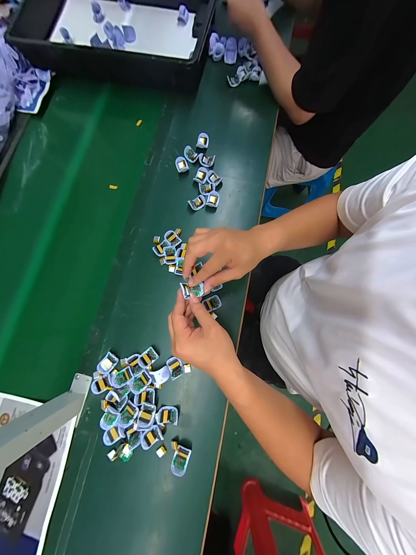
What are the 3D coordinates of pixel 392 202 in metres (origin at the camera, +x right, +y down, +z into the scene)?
(0.242, -0.099, 0.235)

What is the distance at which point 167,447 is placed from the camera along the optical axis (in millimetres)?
368

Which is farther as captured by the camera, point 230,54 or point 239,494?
point 239,494

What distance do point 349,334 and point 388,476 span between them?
0.121 meters

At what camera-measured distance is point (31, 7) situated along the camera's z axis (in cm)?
61.9

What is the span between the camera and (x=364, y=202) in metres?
0.284

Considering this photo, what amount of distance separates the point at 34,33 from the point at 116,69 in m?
0.522

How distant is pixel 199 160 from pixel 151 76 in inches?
11.21

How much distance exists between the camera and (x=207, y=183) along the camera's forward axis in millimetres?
486

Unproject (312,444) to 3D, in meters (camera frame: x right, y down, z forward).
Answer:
(0.159, 0.254, 0.273)

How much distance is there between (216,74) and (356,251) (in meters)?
0.701

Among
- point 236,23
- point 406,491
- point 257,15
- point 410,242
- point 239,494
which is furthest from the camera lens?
point 239,494

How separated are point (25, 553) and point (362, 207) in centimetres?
85.2

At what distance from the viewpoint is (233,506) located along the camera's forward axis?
957 mm

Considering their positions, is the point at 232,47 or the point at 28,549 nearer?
the point at 28,549

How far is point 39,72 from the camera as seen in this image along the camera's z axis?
538 millimetres

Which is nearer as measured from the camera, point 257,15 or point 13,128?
point 257,15

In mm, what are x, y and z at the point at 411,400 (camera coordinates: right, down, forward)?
(168, 101, 148)

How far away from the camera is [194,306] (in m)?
0.287

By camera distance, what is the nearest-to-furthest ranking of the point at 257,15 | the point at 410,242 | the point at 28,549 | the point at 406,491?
the point at 406,491, the point at 410,242, the point at 28,549, the point at 257,15

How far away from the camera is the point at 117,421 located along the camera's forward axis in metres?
0.359

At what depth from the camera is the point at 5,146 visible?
1.703 ft

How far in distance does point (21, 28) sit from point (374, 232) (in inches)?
51.21
